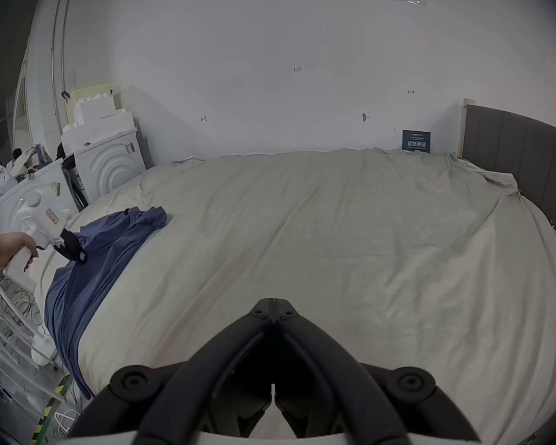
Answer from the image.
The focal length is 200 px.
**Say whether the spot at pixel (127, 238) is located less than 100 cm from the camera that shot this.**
Yes.

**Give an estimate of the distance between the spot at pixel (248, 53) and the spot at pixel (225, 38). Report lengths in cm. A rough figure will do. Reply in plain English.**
Measured in 3D, the distance from the spot at pixel (248, 53) to the spot at pixel (225, 38) is 19 cm.

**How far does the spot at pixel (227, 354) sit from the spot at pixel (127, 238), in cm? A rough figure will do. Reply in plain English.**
The estimated distance from the spot at pixel (227, 354) to the spot at pixel (127, 238) is 51 cm.

